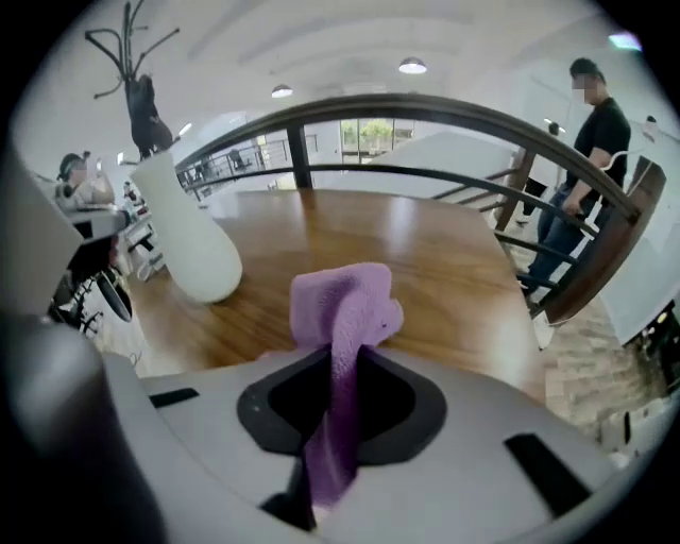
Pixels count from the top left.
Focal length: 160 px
1. How far is the point at (305, 151) from where the picture was taken in inches?
~21.3 inches
2. Distance between the point at (289, 252) and the point at (333, 357) please
Give it in inches.
~8.9 inches
3. From this vantage point, how far off is the point at (261, 262) in inches?
~10.4 inches
4. Which is the more faraway one, the point at (335, 371) or the point at (479, 276)?
the point at (479, 276)
